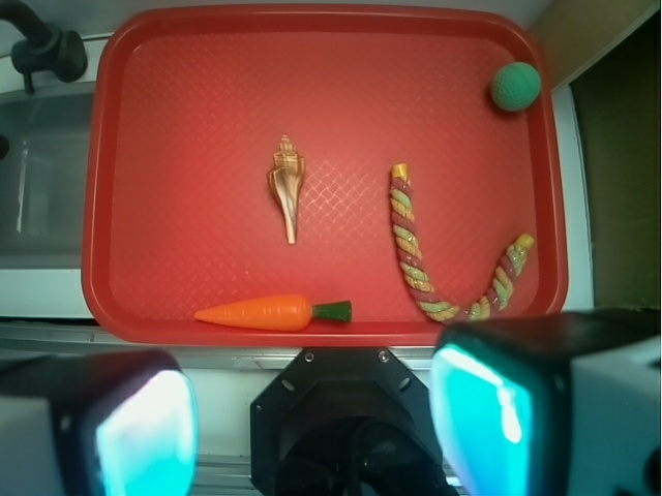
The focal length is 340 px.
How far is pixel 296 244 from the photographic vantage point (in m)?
0.289

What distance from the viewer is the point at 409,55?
0.305 metres

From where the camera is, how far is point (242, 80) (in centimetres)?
29.9

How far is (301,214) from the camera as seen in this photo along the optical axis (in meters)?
0.292

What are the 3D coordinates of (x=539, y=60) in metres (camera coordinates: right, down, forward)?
(0.206, -0.177, 0.292)

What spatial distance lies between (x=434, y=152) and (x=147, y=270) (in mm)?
269

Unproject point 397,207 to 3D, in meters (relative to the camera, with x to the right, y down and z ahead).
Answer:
(0.070, -0.038, 0.285)

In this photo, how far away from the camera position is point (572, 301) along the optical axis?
0.293m

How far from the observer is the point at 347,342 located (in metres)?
0.269

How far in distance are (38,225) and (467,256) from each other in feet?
1.265

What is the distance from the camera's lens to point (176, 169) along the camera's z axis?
291 millimetres

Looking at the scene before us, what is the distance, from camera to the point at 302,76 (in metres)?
0.300

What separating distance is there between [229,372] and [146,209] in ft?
0.511

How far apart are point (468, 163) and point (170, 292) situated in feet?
0.924

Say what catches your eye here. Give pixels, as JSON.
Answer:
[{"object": "multicolored rope", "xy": [410, 258]}]
